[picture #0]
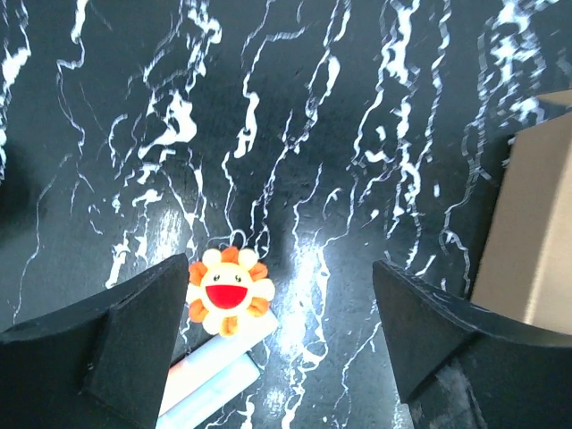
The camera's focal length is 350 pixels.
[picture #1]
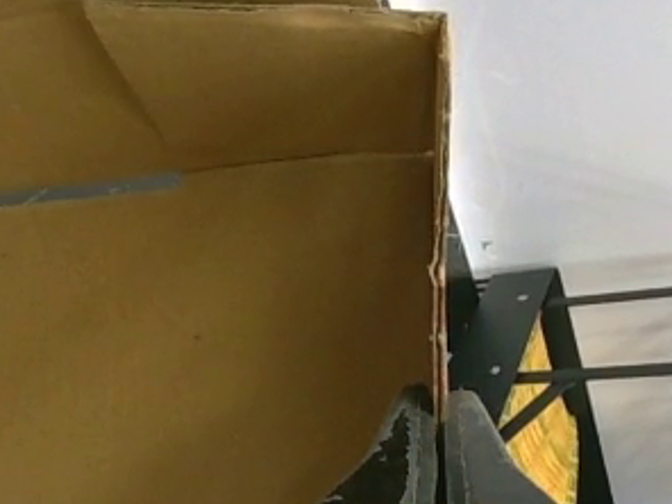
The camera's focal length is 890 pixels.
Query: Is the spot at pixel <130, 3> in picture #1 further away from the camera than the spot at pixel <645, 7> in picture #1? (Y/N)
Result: N.
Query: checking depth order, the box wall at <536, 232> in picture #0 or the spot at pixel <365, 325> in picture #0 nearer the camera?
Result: The box wall at <536, 232> in picture #0.
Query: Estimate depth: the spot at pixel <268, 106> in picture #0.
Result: 0.280 m.
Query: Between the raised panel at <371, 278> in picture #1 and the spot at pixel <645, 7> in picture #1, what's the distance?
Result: 0.434 m.
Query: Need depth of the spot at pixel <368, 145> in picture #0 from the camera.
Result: 0.291 m.
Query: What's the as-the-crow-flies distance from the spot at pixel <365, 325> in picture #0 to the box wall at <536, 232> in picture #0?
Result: 0.147 m.
